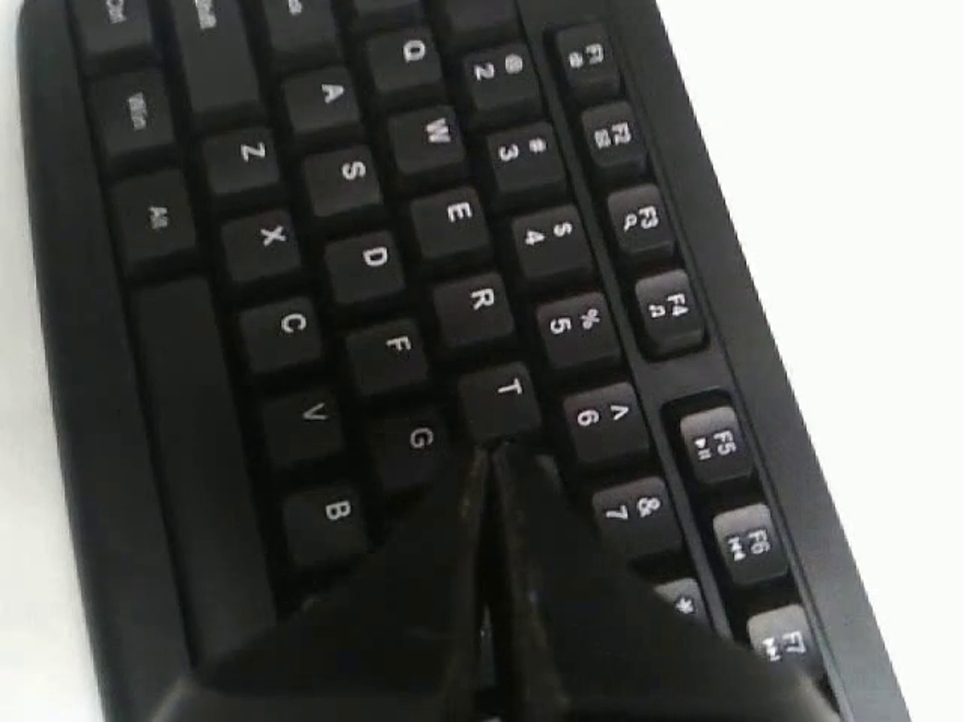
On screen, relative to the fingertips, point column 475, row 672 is lower.
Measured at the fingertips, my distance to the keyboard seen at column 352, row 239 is 6.6 centimetres.
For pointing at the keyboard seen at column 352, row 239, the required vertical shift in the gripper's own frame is up.
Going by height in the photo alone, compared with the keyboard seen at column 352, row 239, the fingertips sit lower.
